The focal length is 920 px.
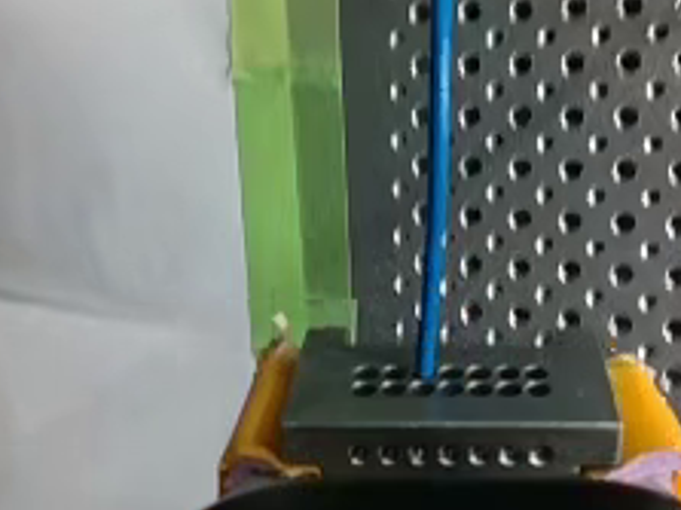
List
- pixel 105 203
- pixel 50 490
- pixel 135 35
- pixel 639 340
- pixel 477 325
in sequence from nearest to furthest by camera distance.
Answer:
pixel 639 340
pixel 477 325
pixel 135 35
pixel 105 203
pixel 50 490

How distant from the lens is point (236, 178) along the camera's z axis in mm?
404

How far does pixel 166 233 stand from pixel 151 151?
3.7 cm

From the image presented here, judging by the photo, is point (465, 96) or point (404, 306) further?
point (404, 306)

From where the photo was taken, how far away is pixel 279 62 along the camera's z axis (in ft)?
1.260

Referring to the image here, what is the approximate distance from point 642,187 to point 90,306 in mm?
267

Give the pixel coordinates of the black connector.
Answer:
(459, 380)

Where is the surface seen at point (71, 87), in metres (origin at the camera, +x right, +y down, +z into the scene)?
(-0.121, -0.076, 0.434)

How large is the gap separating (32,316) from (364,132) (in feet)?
0.668

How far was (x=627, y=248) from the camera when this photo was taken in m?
0.336

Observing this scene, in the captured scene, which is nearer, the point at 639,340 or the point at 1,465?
the point at 639,340

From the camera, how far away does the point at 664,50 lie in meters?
0.317

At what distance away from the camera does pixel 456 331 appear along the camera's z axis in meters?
0.375

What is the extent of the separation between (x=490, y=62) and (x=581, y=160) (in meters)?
0.051

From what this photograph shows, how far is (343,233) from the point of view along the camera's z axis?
38.7 cm

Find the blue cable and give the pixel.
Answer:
[441,105]

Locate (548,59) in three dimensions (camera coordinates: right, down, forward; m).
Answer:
(0.077, -0.073, 0.336)

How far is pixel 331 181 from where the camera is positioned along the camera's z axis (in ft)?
1.261

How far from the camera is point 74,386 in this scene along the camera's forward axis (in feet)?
1.557
